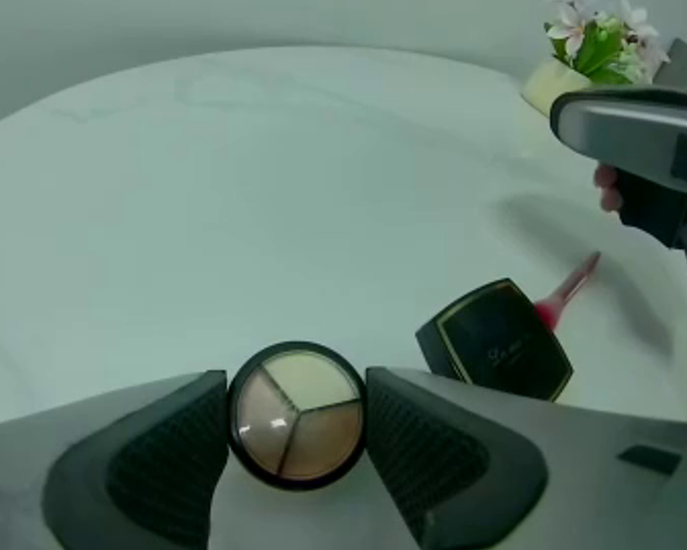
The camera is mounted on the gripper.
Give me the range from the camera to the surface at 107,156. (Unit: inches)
6.7 inches

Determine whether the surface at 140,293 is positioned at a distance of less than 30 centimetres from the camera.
yes

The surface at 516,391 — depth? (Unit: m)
0.133 metres

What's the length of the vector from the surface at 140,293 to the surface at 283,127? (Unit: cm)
17.1 centimetres

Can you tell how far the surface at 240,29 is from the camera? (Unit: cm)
28.9 centimetres

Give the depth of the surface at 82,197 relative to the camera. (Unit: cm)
15.1 centimetres

